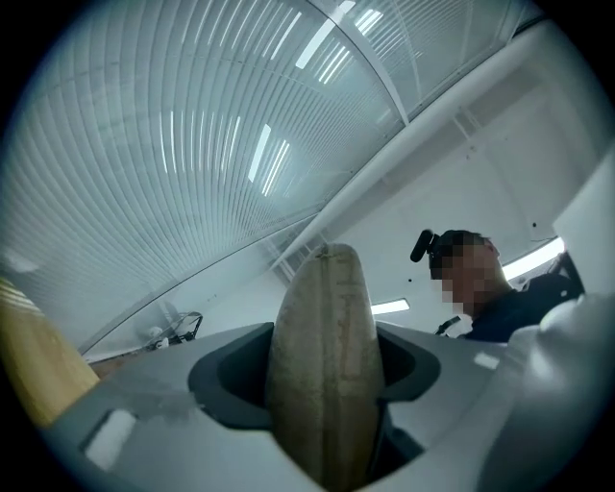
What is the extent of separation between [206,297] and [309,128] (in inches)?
71.66

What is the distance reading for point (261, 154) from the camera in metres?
0.382

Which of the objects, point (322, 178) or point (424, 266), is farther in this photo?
point (424, 266)

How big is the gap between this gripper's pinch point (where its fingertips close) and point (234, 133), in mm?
401

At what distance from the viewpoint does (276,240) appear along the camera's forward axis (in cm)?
142.6

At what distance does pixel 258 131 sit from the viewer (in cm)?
29.7

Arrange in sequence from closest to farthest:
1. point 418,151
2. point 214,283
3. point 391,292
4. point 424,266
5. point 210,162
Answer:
point 210,162 < point 214,283 < point 418,151 < point 424,266 < point 391,292

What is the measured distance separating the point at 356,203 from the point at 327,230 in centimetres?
87.9

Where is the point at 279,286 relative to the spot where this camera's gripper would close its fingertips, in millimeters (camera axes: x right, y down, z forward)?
(-752, 837, 3207)

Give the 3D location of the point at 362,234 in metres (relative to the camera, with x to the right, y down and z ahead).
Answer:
(0.928, -0.253, 2.507)

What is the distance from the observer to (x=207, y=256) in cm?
67.2

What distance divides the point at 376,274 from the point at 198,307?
2.977 metres

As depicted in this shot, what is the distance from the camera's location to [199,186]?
32.1 centimetres

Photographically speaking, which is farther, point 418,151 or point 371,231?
point 371,231

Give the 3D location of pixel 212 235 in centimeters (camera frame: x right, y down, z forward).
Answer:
(-43.1, -5.8, 56.8)

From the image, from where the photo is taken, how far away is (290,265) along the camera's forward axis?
11.536 feet

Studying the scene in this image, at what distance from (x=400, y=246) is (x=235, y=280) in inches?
99.06

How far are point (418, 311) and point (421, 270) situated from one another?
968 mm

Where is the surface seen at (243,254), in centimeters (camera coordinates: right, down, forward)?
(-52.7, 4.0, 107.9)

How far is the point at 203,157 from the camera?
25.8 centimetres

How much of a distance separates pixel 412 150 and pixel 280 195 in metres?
1.914

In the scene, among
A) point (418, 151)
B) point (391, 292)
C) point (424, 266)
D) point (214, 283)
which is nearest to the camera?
point (214, 283)

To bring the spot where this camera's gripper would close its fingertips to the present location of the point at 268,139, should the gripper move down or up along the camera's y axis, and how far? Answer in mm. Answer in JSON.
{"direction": "up", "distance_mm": 362}

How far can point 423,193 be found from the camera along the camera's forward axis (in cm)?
161.1

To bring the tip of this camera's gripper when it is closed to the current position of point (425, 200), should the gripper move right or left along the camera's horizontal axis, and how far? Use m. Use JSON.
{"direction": "right", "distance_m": 1.553}

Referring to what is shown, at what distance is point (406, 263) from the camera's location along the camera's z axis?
7.207 ft

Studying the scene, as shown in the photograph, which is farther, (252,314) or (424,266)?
(252,314)
